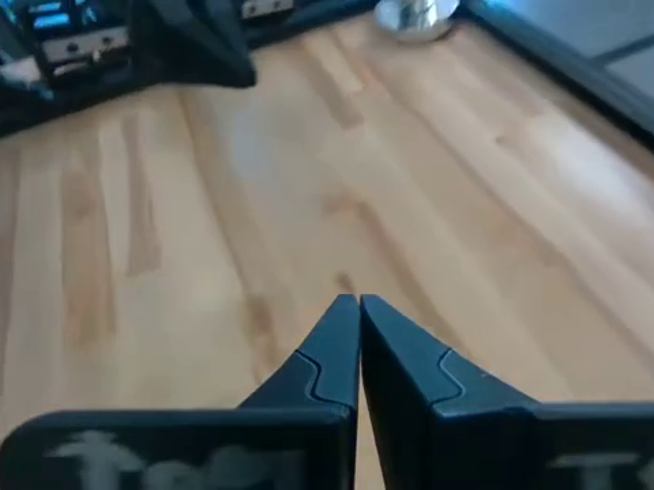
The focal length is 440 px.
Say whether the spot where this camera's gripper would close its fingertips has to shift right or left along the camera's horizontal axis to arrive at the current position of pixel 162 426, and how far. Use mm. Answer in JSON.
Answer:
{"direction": "left", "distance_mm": 23}

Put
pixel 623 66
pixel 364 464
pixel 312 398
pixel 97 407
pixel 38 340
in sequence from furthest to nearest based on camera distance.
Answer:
pixel 623 66 → pixel 38 340 → pixel 97 407 → pixel 364 464 → pixel 312 398

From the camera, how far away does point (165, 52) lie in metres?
0.271

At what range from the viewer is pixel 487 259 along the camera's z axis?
32.5 centimetres

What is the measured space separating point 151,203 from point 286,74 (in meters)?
0.220

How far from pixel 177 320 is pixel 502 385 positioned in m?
0.301

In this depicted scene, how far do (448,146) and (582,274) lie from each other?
0.159 m

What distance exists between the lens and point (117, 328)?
33.4cm

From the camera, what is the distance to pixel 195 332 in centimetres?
32.2

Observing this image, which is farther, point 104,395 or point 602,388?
point 104,395

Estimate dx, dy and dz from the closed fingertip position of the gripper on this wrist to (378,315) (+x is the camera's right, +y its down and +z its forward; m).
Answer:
(0.001, -0.003, -0.017)

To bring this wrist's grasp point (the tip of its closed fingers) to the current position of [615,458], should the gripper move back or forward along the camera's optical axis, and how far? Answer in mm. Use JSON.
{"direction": "back", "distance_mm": 74}

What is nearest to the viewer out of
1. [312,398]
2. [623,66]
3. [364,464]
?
[312,398]

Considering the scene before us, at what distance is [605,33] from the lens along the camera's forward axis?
1.604 ft

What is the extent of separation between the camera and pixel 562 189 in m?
0.353

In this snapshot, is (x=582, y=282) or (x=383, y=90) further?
(x=383, y=90)

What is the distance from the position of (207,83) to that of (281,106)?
0.210 metres

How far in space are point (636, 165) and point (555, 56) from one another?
152mm

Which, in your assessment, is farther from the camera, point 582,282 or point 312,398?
point 582,282

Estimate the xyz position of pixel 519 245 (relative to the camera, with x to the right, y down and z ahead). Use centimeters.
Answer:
(14.3, 0.0, 32.9)

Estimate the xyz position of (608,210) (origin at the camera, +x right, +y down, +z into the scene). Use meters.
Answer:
(0.214, -0.026, 0.336)

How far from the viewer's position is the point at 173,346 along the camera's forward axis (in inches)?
12.51

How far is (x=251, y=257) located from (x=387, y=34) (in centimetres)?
34.0

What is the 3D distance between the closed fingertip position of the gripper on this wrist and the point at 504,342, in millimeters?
211

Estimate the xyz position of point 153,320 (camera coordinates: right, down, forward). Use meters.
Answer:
(-0.131, 0.057, 0.333)

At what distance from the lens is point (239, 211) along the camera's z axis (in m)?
0.388

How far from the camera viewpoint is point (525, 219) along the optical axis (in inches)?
13.44
